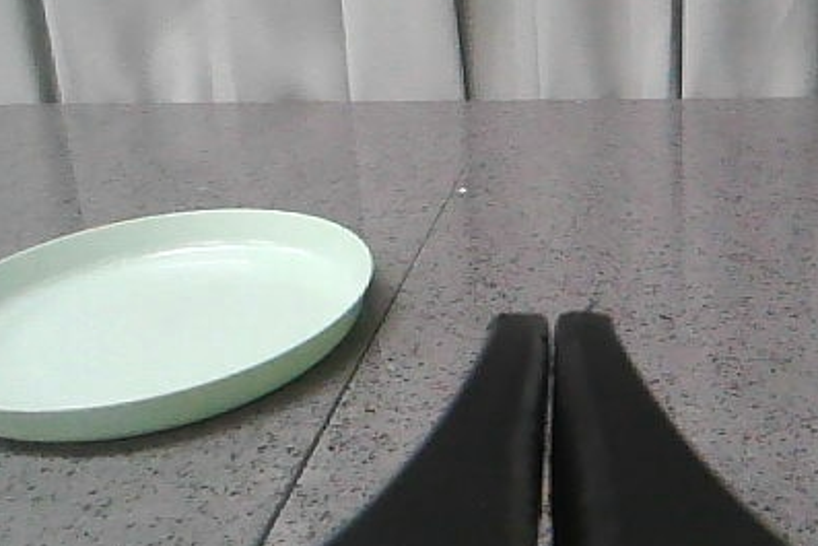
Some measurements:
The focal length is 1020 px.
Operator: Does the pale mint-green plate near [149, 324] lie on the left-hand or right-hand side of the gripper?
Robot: Left
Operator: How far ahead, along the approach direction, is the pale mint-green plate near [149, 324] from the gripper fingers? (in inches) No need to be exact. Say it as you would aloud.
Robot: Eleven inches
